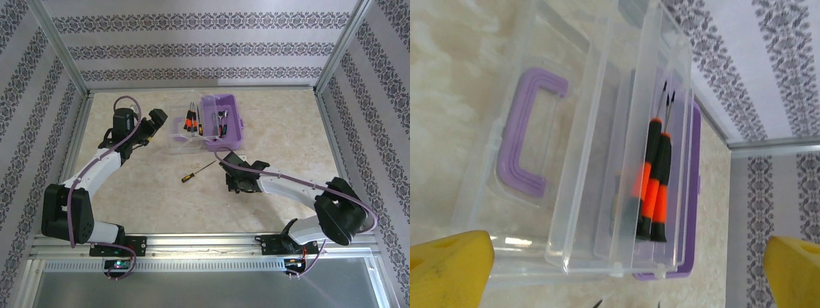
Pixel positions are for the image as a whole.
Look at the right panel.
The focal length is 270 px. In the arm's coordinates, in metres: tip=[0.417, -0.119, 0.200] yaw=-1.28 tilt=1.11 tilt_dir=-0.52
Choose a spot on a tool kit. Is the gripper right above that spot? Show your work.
Tool kit: pixel (588, 105)
Where the gripper would land: (421, 224)
Offset right in the image ≈ 0.037 m
Offset up in the image ≈ 0.076 m
Image right, in the arm's axes = (cos(yaw), sin(yaw)) = (cos(-1.28), sin(-1.28)) = (0.287, -0.958)
Image up, in the arm's axes = (-sin(yaw), cos(yaw)) = (0.958, 0.287)
Move = offset right × image right + offset up × image up = 0.037 × (0.287, -0.958) + 0.076 × (0.958, 0.287) = (0.083, -0.014) m
Target = tip + move = (0.417, -0.119) + (0.083, -0.014) = (0.500, -0.133) m
Distance to move = √(0.083² + (-0.014)²) = 0.084 m
Lined up (within 0.02 m)? 0.084 ≥ 0.02, so no
